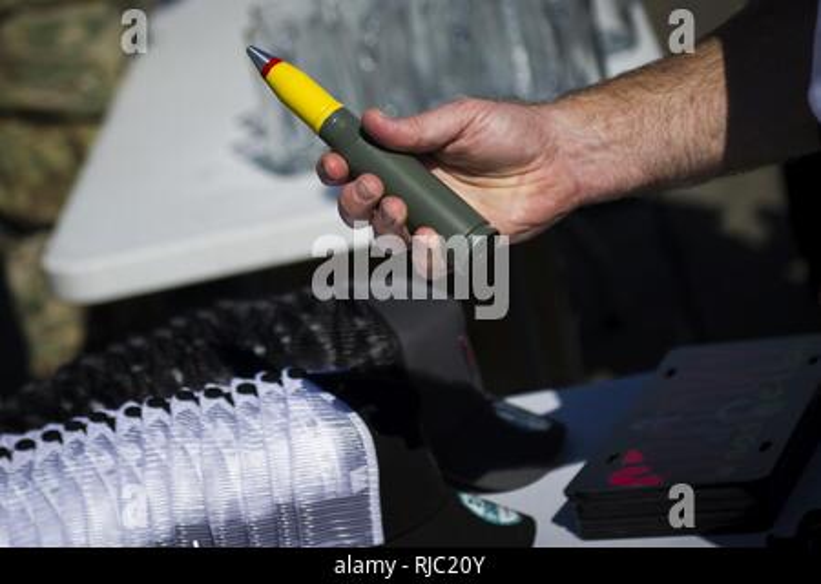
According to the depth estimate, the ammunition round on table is 1.49 meters from the camera.
